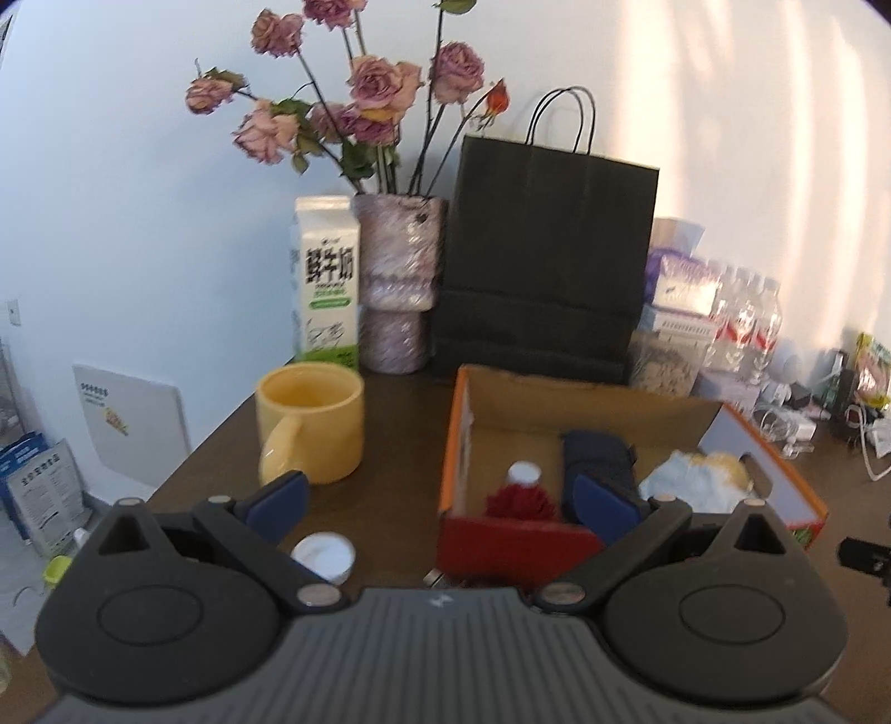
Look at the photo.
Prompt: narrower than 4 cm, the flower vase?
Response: no

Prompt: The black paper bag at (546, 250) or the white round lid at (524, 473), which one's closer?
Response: white round lid

